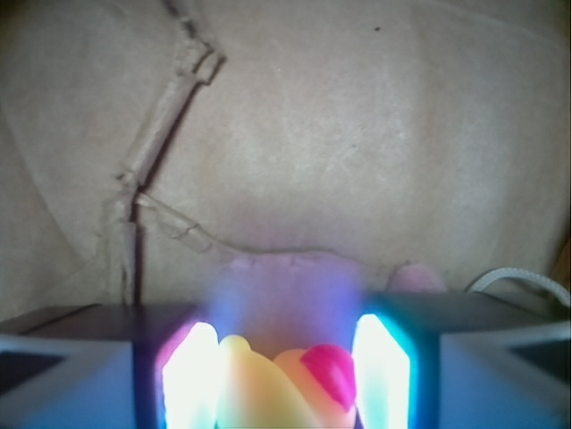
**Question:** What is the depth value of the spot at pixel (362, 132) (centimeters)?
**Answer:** ~7.6 cm

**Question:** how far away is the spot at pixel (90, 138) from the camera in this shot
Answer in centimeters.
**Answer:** ~7.8 cm

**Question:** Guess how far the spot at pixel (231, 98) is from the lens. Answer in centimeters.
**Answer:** ~7.8 cm

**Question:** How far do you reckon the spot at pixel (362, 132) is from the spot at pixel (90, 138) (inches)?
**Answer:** ~2.9 in

